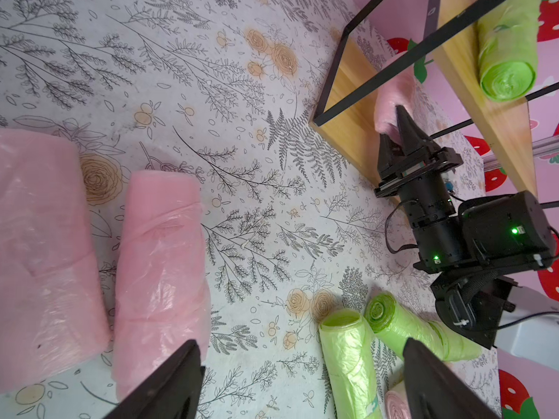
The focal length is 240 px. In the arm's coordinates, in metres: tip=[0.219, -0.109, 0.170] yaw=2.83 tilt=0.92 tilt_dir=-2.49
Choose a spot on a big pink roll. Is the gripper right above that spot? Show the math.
Big pink roll: at (162, 289)
Where the gripper would land: (210, 311)
Gap right in the image: about -0.038 m
Gap up in the image: about 0.018 m
Image right, in the arm's axes = (cos(yaw), sin(yaw)) = (cos(2.83), sin(2.83)) = (-0.952, 0.307)
Image up, in the arm's axes = (-sin(yaw), cos(yaw)) = (-0.307, -0.952)
Move = gap right * image right + gap up * image up = -0.038 * (-0.952, 0.307) + 0.018 * (-0.307, -0.952) = (0.031, -0.029) m
New position = tip + move = (0.219, -0.109) + (0.031, -0.029) = (0.250, -0.138) m
Distance to move = sqrt(0.031^2 + (-0.029)^2) = 0.042 m
Lined up (within 0.02 m)? 0.042 >= 0.02, so no
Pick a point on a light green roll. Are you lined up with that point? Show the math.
Light green roll: at (345, 331)
Where the gripper would land: (210, 311)
Gap right in the image: about 0.141 m
Gap up in the image: about -0.029 m
Image right, in the arm's axes = (cos(yaw), sin(yaw)) = (cos(2.83), sin(2.83)) = (-0.952, 0.307)
Image up, in the arm's axes = (-sin(yaw), cos(yaw)) = (-0.307, -0.952)
Move = gap right * image right + gap up * image up = 0.141 * (-0.952, 0.307) + (-0.029) * (-0.307, -0.952) = (-0.125, 0.071) m
New position = tip + move = (0.219, -0.109) + (-0.125, 0.071) = (0.094, -0.038) m
Distance to move = sqrt((-0.125)^2 + 0.071^2) = 0.144 m
Lined up (within 0.02 m)? 0.144 >= 0.02, so no
